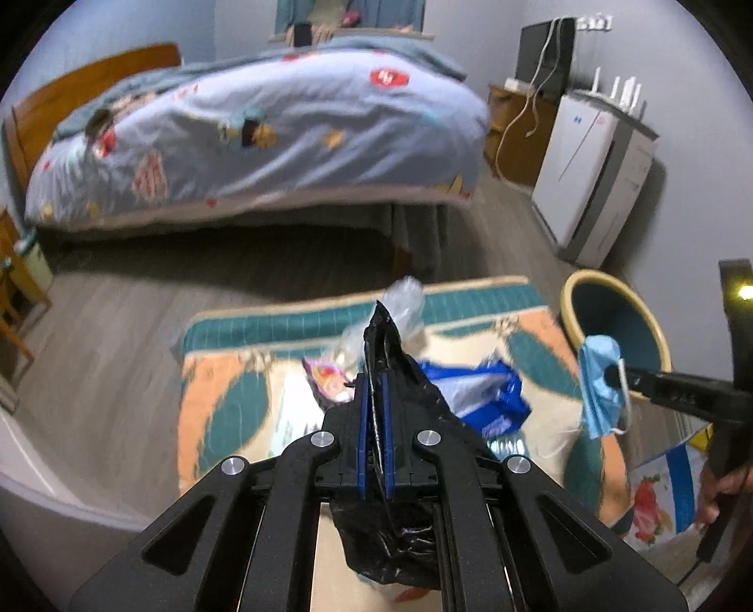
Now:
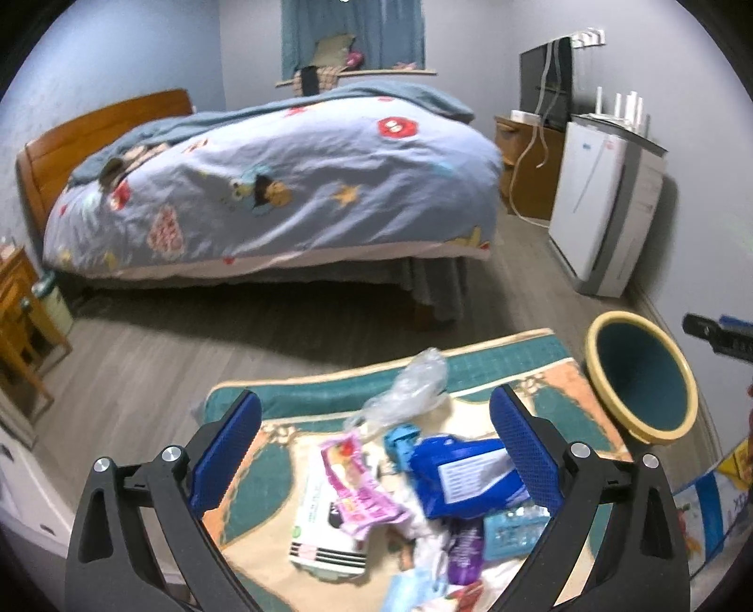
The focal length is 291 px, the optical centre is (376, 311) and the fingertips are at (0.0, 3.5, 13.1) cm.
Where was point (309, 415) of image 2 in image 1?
[286, 342]
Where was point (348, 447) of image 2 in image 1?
[328, 372]
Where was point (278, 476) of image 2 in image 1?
[253, 404]
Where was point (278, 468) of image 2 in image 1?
[254, 396]
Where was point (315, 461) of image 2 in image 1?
[292, 387]
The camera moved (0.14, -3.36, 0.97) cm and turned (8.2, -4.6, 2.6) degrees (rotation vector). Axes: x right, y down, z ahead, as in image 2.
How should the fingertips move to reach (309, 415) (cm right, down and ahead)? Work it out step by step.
Match in image 1: (286, 342)
Lens distortion: too large to triangulate
Depth: about 32.2 cm
Right of the camera: about -8.0 cm
Down from the camera: about 12.4 cm
Offset = (right, down, depth) - fingertips = (-8.0, 12.4, 32.2) - (0.0, 3.5, 13.1) = (-8.0, 8.9, 19.1) cm
Would closing now pinch that exact spot? no
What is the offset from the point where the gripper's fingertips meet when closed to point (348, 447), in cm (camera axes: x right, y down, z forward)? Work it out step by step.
Match in image 1: (328, 372)
Lens distortion: too large to triangulate
Depth: about 26.1 cm
Right of the camera: about -2.7 cm
Down from the camera: about 13.4 cm
Offset = (right, down, depth) - fingertips = (-2.7, 13.4, 26.1) - (0.0, 3.5, 13.1) = (-2.7, 9.9, 13.0) cm
Would closing now pinch that exact spot? no
